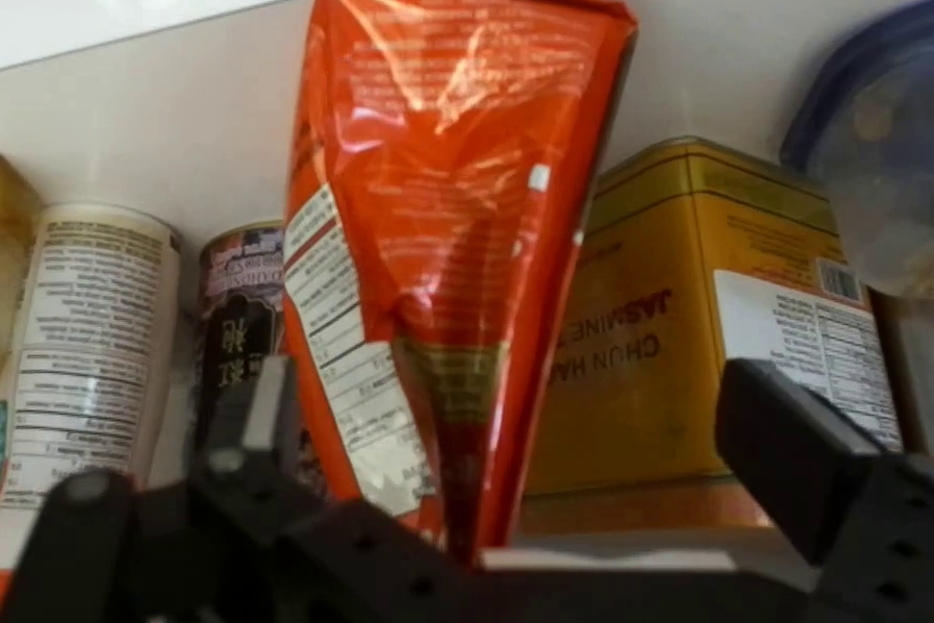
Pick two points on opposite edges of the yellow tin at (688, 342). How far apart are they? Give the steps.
True size ≈ 9.5 cm
Edges: (649, 148), (716, 477)
Size in the image = sqrt((716 - 649)^2 + (477 - 148)^2) = 336 px
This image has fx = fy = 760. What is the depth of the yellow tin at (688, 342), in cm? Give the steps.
Distance = focal length * true size / size in the image = 760 * 9.5 / 336 = 21.5 cm
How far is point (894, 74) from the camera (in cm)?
17.5
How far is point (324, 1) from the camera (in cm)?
16.0
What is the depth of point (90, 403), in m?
0.248
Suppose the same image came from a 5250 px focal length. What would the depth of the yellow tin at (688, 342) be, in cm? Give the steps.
Distance = focal length * true size / size in the image = 5250 * 9.5 / 336 = 148.4 cm
